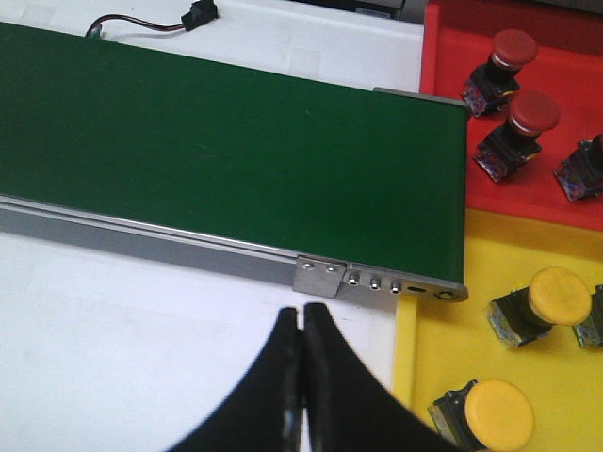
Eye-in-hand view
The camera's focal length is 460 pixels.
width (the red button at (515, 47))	4 cm.
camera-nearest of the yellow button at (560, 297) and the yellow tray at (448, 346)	The yellow button.
